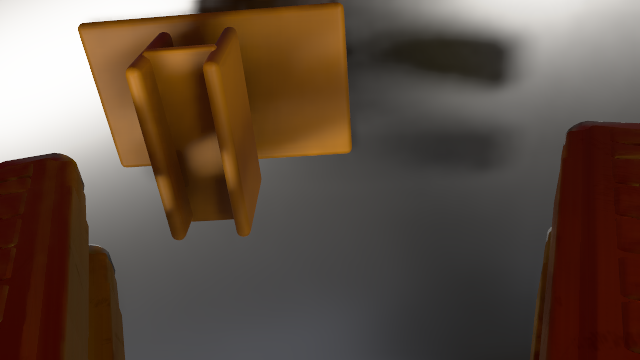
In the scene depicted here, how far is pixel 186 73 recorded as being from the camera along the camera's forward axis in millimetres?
130

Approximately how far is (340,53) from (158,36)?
5.3cm

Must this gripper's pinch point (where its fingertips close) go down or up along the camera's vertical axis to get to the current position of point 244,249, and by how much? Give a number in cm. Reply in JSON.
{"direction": "down", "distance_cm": 2.0}

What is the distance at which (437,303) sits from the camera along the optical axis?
221 millimetres

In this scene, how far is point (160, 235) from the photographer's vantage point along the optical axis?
205 mm

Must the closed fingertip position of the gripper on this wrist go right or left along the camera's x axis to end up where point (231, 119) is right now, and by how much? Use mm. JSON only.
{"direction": "left", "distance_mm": 21}

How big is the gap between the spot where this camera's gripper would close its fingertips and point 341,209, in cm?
5.1

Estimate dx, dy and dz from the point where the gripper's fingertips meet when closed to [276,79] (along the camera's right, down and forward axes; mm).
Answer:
(-14, -38, 20)

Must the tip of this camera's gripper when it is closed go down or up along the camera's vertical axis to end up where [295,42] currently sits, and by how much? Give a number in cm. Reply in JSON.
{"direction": "up", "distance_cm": 4.8}

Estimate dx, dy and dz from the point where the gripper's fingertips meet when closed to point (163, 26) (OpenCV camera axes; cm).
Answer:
(-4.6, -5.3, 1.1)

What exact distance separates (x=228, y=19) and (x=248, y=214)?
0.058 meters

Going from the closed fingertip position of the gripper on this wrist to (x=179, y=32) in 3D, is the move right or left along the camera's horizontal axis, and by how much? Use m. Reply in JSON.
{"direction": "left", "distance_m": 0.042}

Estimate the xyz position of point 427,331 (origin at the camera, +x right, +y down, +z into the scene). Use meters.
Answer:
(0.046, 0.065, 0.230)

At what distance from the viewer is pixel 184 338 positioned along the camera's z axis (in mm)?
235

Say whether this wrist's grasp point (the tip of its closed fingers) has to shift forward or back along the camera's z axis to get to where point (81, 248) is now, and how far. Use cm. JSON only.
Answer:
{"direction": "back", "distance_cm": 3.2}

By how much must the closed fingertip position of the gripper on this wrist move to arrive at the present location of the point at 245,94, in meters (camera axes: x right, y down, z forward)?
(-0.021, -0.031, 0.003)

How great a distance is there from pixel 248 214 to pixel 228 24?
0.188ft

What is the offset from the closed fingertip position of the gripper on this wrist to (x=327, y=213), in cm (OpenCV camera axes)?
(0.3, 0.5, 5.1)

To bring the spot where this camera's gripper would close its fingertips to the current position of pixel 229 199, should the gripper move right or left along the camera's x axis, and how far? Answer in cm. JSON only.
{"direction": "left", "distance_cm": 2.6}

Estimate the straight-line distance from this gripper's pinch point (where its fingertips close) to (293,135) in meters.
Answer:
0.038
